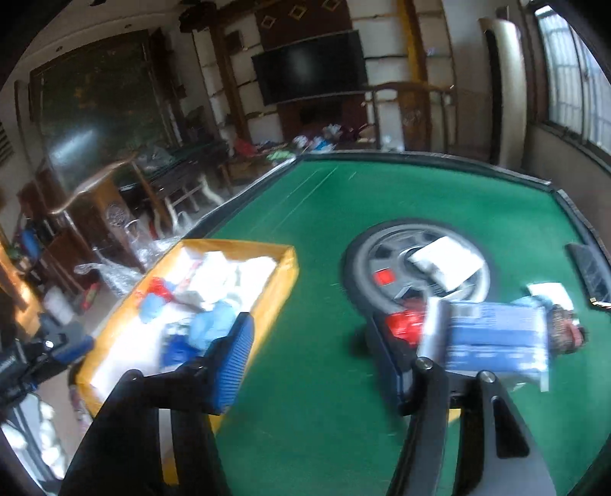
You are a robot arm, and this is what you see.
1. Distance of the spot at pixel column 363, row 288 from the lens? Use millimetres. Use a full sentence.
Along the camera's viewing axis, the spot at pixel column 363, row 288 is 275 mm out.
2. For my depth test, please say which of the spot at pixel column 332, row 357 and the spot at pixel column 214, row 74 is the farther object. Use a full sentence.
When the spot at pixel column 332, row 357 and the spot at pixel column 214, row 74 are compared by camera distance, the farther is the spot at pixel column 214, row 74.
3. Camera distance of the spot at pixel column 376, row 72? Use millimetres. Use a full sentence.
Relative to the camera, the spot at pixel column 376, row 72 sits at a depth of 1654 mm.
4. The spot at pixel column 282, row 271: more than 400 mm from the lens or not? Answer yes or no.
No
